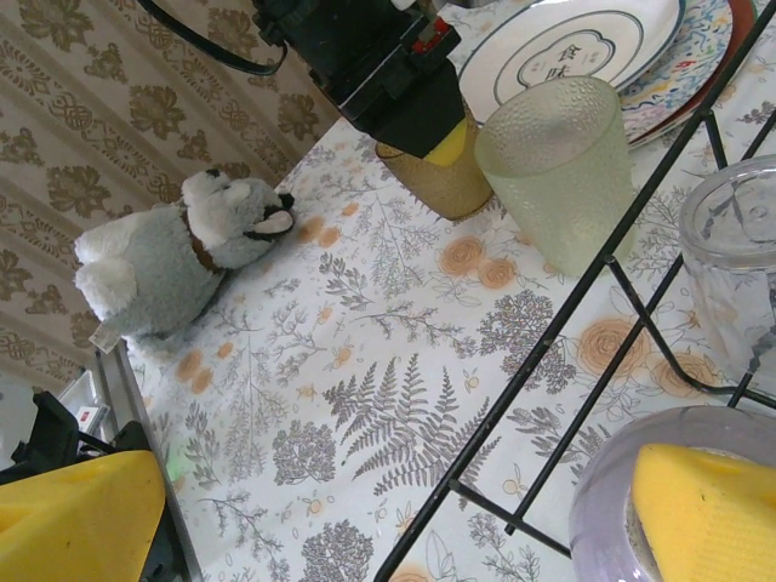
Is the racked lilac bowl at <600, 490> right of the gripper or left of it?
Going by the photo, right.
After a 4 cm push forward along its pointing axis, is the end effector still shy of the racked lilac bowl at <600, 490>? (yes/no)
yes
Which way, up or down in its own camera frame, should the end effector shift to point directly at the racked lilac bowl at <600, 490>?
It's down.
